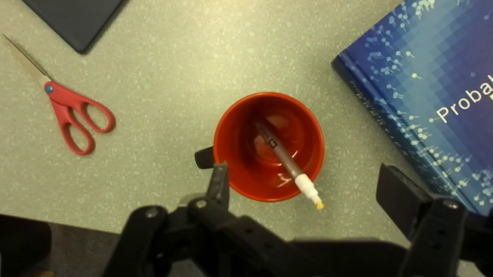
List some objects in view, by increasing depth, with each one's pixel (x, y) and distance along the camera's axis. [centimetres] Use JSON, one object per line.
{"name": "paint marker", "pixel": [303, 182], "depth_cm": 21.2}
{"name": "blue book", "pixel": [424, 71], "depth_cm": 24.2}
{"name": "red mug", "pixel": [255, 172], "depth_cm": 27.7}
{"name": "red scissors", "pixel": [64, 100], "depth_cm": 33.6}

